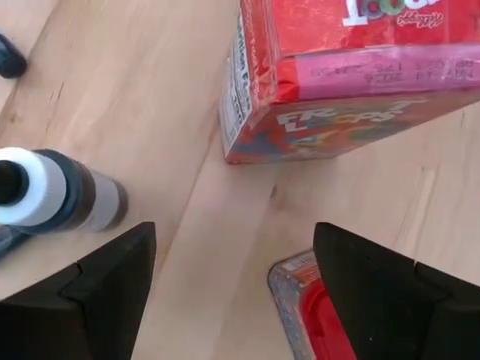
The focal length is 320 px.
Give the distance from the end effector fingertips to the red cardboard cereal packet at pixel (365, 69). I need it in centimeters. 6.3 cm
